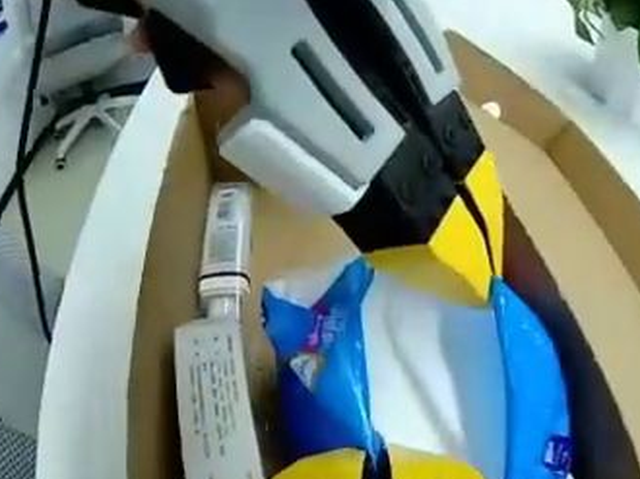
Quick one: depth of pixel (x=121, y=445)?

About 17.8 centimeters.

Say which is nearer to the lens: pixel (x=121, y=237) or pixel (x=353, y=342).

Pixel (x=353, y=342).

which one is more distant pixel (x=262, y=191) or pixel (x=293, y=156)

Pixel (x=262, y=191).

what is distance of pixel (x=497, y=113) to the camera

About 28.9 centimeters.

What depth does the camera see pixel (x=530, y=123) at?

About 29.8 centimeters.

